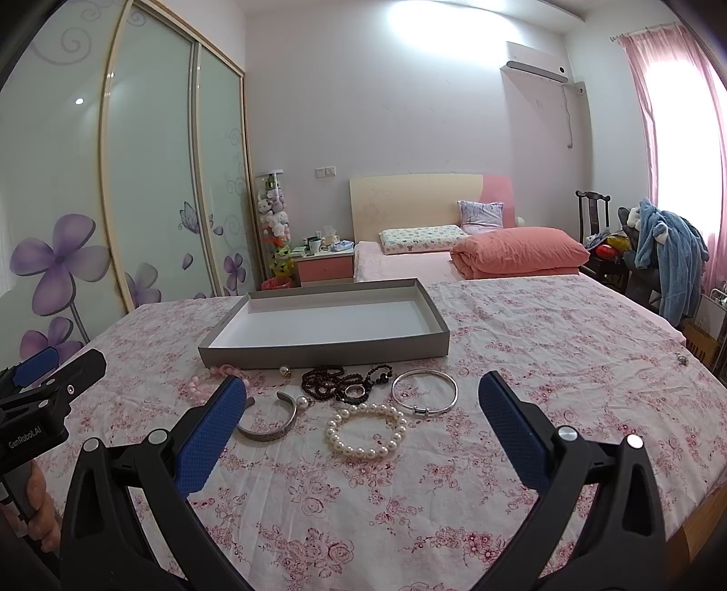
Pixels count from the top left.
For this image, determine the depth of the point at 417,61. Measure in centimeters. Its depth is about 182.3 centimeters.
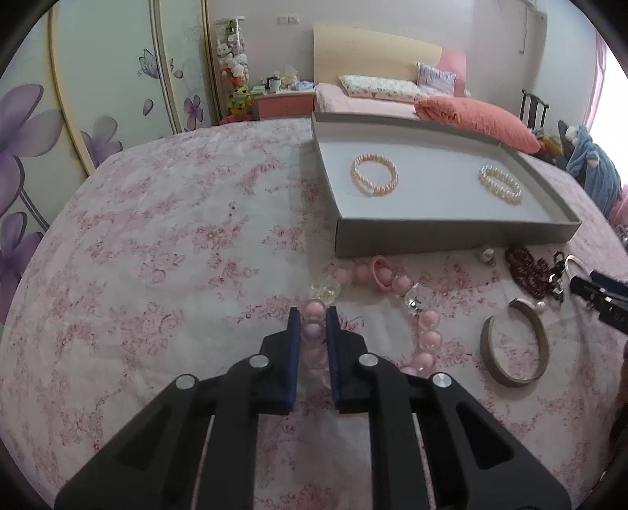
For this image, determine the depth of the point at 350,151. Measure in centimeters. Its depth is about 25.4 centimeters.
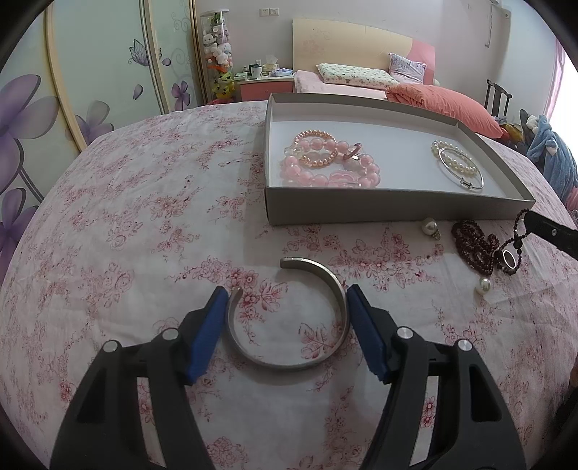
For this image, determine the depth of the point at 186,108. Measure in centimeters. Its depth is about 142.6 centimeters.
